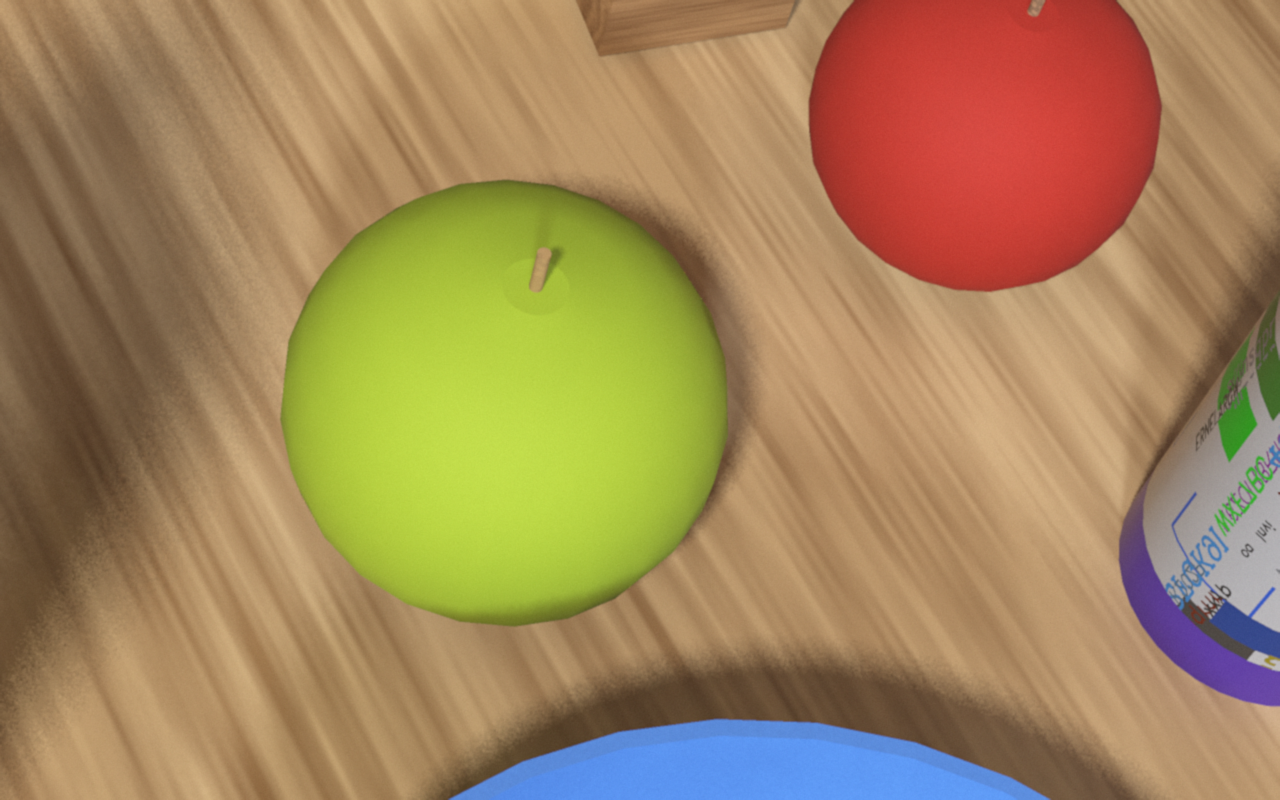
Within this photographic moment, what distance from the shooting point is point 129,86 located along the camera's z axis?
21.26 inches

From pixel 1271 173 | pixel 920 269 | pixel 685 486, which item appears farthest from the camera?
pixel 1271 173

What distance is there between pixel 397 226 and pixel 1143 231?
200 millimetres

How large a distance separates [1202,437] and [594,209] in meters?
0.128

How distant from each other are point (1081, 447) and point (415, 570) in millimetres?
165

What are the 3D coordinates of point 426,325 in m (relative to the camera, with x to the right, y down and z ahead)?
(-0.037, -0.013, 0.432)

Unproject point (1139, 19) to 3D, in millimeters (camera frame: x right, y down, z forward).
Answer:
(122, -93, 606)

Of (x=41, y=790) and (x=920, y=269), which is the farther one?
(x=920, y=269)

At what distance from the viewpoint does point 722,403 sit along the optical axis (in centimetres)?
45.7

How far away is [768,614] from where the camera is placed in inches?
19.64

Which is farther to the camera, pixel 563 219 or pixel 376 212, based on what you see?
pixel 376 212

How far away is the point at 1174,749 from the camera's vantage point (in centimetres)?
49.9

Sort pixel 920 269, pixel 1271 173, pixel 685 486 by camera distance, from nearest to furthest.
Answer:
pixel 685 486, pixel 920 269, pixel 1271 173

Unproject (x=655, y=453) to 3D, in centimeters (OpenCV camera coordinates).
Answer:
(0.3, 0.9, 43.9)

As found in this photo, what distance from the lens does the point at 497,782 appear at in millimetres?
399

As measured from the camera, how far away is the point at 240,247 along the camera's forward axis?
0.523 m

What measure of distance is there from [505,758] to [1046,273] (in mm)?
156

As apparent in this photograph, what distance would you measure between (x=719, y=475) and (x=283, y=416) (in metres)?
0.100

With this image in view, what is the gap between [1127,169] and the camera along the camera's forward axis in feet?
1.678

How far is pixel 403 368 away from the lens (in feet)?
1.412

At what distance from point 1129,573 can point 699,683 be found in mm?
96

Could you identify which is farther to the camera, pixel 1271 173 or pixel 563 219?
pixel 1271 173

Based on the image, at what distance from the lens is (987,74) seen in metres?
0.498
